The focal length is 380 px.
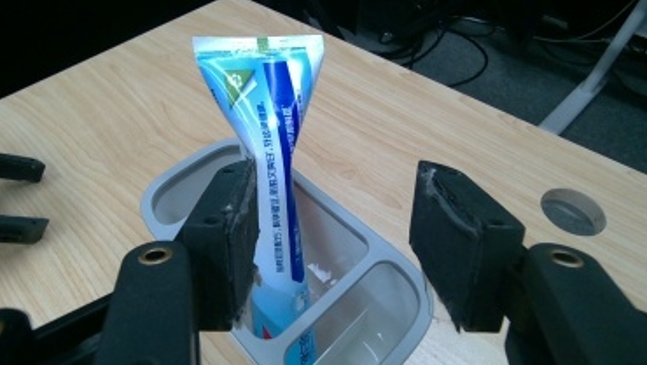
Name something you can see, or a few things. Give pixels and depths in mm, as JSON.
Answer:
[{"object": "grey compartmented holder", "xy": [390, 316], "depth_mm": 183}]

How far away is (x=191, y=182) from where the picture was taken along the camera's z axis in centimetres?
21.6

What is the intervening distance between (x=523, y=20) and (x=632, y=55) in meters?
0.646

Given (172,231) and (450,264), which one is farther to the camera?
(172,231)

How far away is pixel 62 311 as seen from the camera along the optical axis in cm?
26.8

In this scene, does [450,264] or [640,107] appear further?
[640,107]

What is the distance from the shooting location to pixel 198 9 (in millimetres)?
559

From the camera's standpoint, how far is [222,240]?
7.4cm

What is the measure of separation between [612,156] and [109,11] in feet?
4.988

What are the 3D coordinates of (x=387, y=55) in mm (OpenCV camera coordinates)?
(267, -539, 1611)

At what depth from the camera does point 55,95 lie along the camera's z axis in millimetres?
425

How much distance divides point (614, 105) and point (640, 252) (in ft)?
4.702

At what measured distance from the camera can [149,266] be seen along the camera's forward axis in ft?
0.218

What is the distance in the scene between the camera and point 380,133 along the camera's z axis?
39.1 cm

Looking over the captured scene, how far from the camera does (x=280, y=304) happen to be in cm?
18.2

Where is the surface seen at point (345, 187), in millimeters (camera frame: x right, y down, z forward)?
(19, 5, 345)

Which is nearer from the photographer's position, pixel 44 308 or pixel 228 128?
pixel 44 308

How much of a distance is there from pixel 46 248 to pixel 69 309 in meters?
0.064
